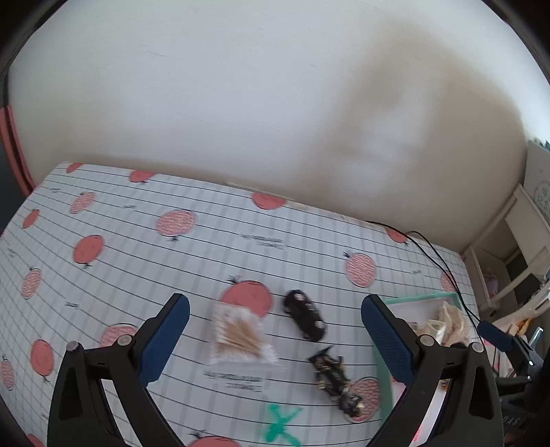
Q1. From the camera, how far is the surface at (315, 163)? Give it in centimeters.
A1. 41.8 centimeters

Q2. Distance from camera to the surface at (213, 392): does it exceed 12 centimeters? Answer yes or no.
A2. yes

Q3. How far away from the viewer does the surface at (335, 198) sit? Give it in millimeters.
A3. 472 millimeters

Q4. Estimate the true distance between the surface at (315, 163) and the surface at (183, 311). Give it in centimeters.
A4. 39.8 centimeters

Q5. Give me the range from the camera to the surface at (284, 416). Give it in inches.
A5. 7.2 inches

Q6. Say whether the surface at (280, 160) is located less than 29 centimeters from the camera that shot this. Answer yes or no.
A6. no

